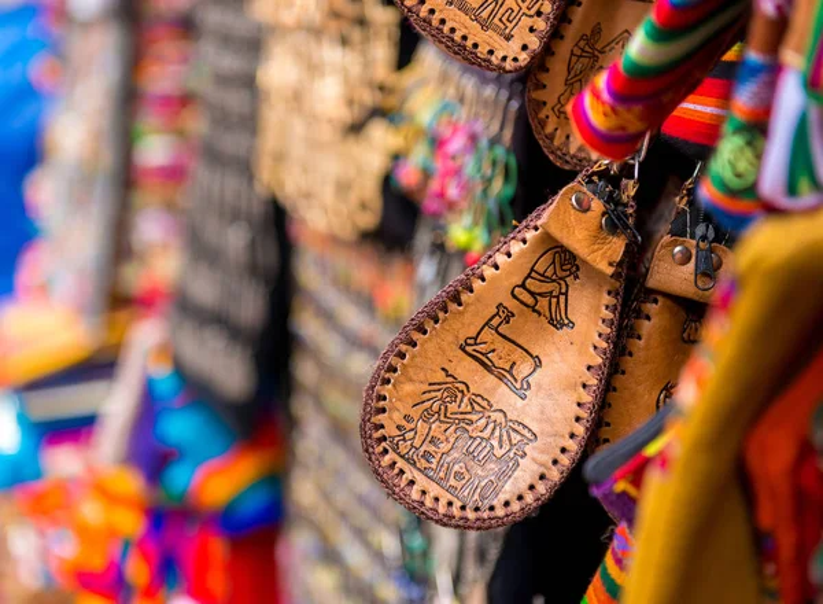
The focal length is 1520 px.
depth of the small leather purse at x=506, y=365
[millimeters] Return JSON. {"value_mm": 470}
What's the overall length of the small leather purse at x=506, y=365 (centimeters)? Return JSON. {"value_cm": 12.0}
